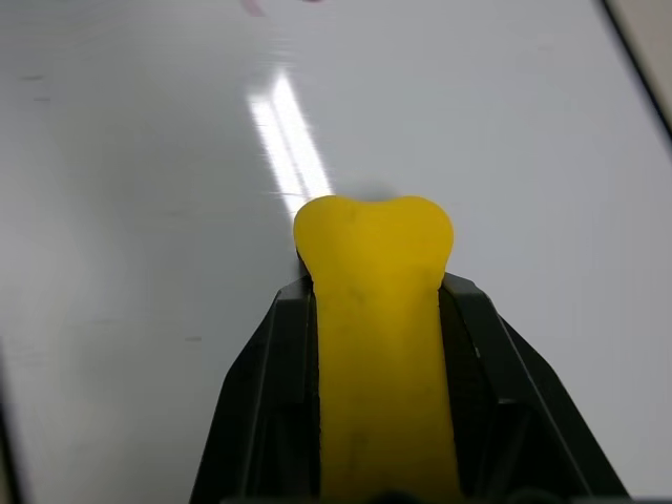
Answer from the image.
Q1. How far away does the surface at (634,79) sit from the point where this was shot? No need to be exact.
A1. 137 millimetres

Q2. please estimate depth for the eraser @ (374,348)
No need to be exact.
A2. 79 millimetres

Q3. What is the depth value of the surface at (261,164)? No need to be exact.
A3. 117 millimetres

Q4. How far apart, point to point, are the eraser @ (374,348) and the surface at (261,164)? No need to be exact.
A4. 63 millimetres

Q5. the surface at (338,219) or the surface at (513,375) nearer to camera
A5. The surface at (513,375)

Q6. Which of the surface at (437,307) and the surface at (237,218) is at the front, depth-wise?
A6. The surface at (437,307)

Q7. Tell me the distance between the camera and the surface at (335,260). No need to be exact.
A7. 86 millimetres

